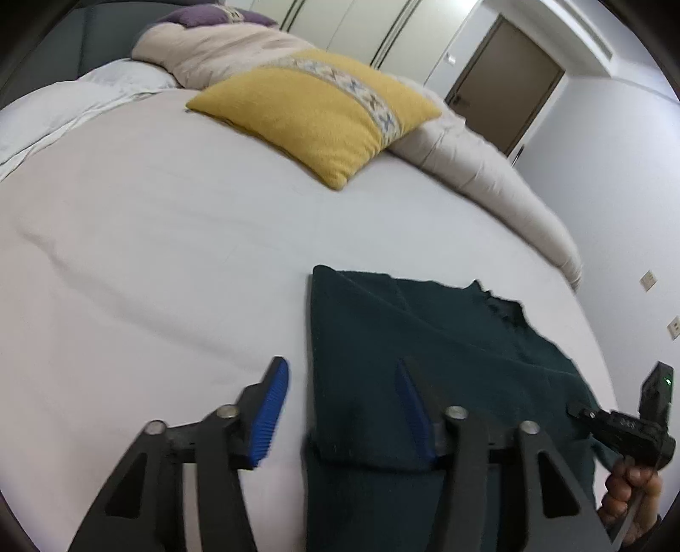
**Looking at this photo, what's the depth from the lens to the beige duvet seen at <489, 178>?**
21.9 in

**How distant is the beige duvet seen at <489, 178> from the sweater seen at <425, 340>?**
23.0 in

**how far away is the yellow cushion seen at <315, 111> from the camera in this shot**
13.8 in

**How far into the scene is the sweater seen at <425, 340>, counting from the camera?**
8.2 in

